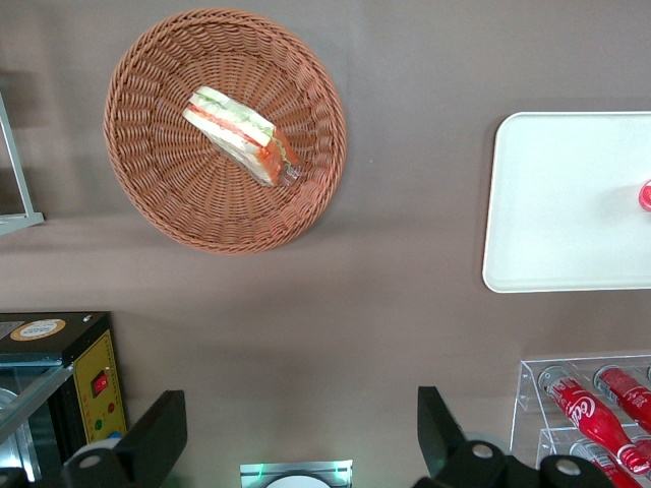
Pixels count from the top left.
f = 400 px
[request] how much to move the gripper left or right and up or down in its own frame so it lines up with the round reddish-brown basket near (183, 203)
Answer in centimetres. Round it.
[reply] Left: 19 centimetres / up: 5 centimetres
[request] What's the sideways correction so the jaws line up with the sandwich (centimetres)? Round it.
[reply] Left: 8 centimetres
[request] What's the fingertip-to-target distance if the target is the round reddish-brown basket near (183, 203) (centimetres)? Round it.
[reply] Roughly 44 centimetres
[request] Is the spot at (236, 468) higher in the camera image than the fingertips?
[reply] No
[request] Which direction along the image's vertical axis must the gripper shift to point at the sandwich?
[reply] Up
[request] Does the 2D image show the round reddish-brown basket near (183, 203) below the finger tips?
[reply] No
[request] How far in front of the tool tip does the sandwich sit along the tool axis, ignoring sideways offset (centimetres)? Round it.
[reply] Roughly 30 centimetres
